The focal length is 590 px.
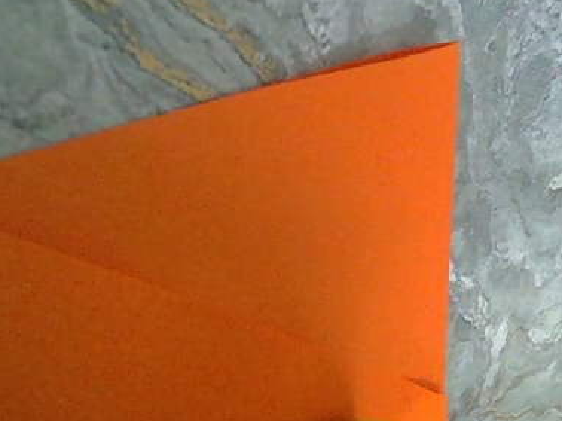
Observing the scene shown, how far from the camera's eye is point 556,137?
0.110 metres

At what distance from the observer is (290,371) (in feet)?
0.253

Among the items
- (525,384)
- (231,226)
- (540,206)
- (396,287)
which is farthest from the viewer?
(525,384)

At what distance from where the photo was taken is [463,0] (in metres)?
0.081

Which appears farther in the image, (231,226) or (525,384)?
(525,384)

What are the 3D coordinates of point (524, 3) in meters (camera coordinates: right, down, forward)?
(0.039, -0.033, 0.090)

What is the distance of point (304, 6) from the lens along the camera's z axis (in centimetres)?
6.4

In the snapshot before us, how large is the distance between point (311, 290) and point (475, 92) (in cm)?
4.1

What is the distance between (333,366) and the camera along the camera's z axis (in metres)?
0.082

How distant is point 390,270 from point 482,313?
0.037m

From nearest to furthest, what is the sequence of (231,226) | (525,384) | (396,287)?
(231,226), (396,287), (525,384)

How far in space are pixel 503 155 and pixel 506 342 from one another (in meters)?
0.045

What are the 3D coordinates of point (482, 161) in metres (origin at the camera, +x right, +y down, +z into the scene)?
(0.034, -0.008, 0.095)

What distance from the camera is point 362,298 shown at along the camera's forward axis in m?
0.082

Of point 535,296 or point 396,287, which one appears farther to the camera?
point 535,296

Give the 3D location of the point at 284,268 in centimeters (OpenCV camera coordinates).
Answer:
(0.1, 0.7, 7.1)

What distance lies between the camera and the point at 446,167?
86 millimetres

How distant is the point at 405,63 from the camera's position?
7.5 cm

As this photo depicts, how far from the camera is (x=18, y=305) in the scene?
0.054 m

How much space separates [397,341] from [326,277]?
2.2 cm

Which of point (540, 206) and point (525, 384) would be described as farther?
point (525, 384)

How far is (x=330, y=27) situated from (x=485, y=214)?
0.162ft
